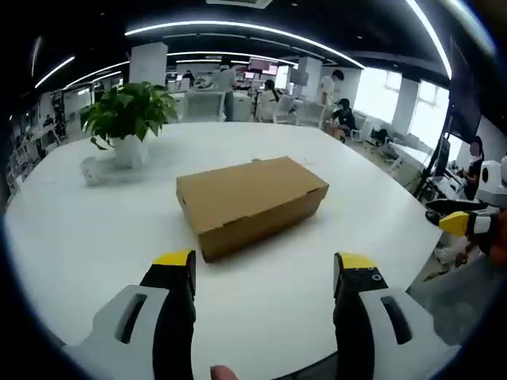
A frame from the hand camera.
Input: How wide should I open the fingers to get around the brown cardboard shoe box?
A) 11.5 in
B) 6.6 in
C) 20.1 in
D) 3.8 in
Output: B
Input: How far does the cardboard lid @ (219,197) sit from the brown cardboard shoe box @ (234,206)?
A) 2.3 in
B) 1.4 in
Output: B
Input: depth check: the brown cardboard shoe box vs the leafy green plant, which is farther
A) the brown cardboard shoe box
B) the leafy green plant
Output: B
